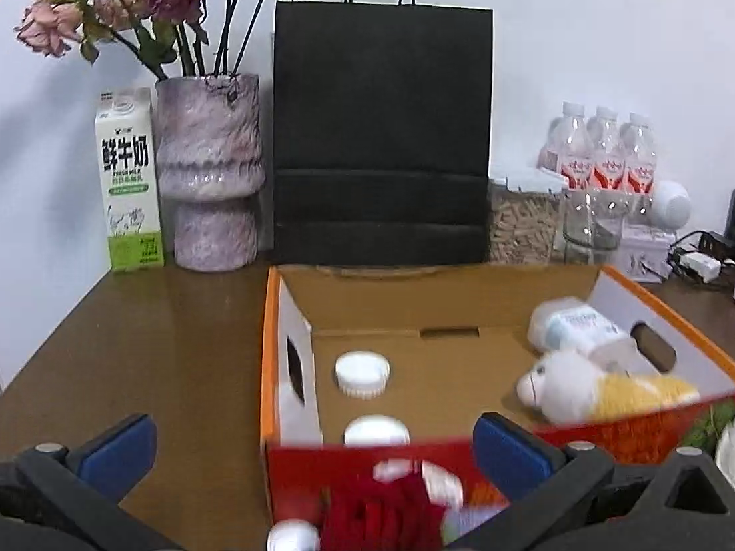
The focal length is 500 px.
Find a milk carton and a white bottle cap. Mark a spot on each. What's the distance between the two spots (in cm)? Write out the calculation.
Milk carton: at (125, 124), depth: about 55.2 cm
White bottle cap: at (361, 373), depth: about 37.6 cm
Difference across the image: about 37.9 cm
Depth difference = 55.2 - 37.6 = 17.6 cm
Total distance = sqrt(difference across the image^2 + depth difference^2) = sqrt(37.9^2 + 17.6^2) = 41.8 cm
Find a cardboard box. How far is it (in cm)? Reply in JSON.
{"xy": [451, 328], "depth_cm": 46.2}
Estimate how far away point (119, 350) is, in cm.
44.1
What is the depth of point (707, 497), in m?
0.07
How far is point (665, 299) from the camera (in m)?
0.53
